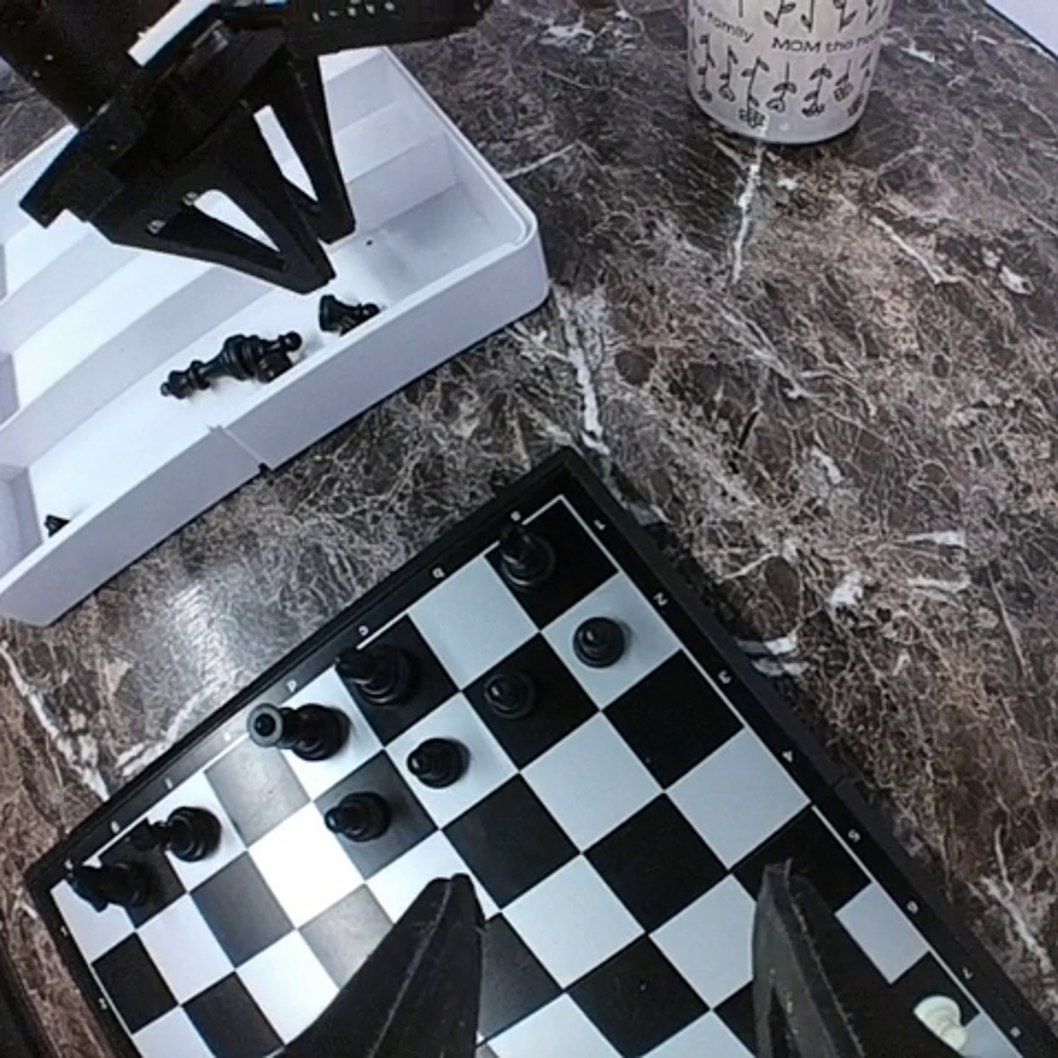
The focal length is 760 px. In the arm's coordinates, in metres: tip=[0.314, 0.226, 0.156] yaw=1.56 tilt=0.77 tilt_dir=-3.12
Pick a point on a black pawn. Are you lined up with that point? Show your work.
Black pawn: at (314, 732)
Spot straight below the gripper: (631, 838)
Offset right in the image ≈ -0.098 m
Offset up in the image ≈ 0.029 m
Image right, in the arm's axes = (cos(yaw), sin(yaw)) = (cos(1.56), sin(1.56)) = (0.011, 1.000)
Image up, in the arm's axes = (-sin(yaw), cos(yaw)) = (-1.000, 0.011)
Move = offset right · image right + offset up · image up = -0.098 · (0.011, 1.000) + 0.029 · (-1.000, 0.011) = (-0.030, -0.098) m
New position = tip + move = (0.314, 0.226) + (-0.030, -0.098) = (0.284, 0.128) m
Distance to move = √((-0.030)² + (-0.098)²) = 0.102 m
Lined up (within 0.02 m)? 0.102 ≥ 0.02, so no
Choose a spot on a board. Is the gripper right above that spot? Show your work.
Board: at (618, 816)
Spot straight below the gripper: (631, 838)
Offset right in the image ≈ -0.003 m
Offset up in the image ≈ 0.006 m
Image right, in the arm's axes = (cos(yaw), sin(yaw)) = (cos(1.56), sin(1.56)) = (0.011, 1.000)
Image up, in the arm's axes = (-sin(yaw), cos(yaw)) = (-1.000, 0.011)
Move = offset right · image right + offset up · image up = -0.003 · (0.011, 1.000) + 0.006 · (-1.000, 0.011) = (-0.006, -0.003) m
New position = tip + move = (0.314, 0.226) + (-0.006, -0.003) = (0.308, 0.223) m
Distance to move = √((-0.006)² + (-0.003)²) = 0.007 m
Lined up (within 0.02 m)? 0.007 < 0.02, so yes
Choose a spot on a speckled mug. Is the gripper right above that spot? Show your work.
Speckled mug: at (779, 67)
Spot straight below the gripper: (631, 838)
Offset right in the image ≈ 0.064 m
Offset up in the image ≈ 0.282 m
Image right, in the arm's axes = (cos(yaw), sin(yaw)) = (cos(1.56), sin(1.56)) = (0.011, 1.000)
Image up, in the arm's axes = (-sin(yaw), cos(yaw)) = (-1.000, 0.011)
Move = offset right · image right + offset up · image up = 0.064 · (0.011, 1.000) + 0.282 · (-1.000, 0.011) = (-0.281, 0.067) m
New position = tip + move = (0.314, 0.226) + (-0.281, 0.067) = (0.033, 0.293) m
Distance to move = √((-0.281)² + 0.067²) = 0.289 m
Lined up (within 0.02 m)? 0.289 ≥ 0.02, so no
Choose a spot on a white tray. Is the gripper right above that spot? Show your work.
White tray: at (69, 325)
Spot straight below the gripper: (631, 838)
Offset right in the image ≈ -0.283 m
Offset up in the image ≈ 0.217 m
Image right, in the arm's axes = (cos(yaw), sin(yaw)) = (cos(1.56), sin(1.56)) = (0.011, 1.000)
Image up, in the arm's axes = (-sin(yaw), cos(yaw)) = (-1.000, 0.011)
Move = offset right · image right + offset up · image up = -0.283 · (0.011, 1.000) + 0.217 · (-1.000, 0.011) = (-0.220, -0.281) m
New position = tip + move = (0.314, 0.226) + (-0.220, -0.281) = (0.094, -0.055) m
Distance to move = √((-0.220)² + (-0.281)²) = 0.357 m
Lined up (within 0.02 m)? 0.357 ≥ 0.02, so no
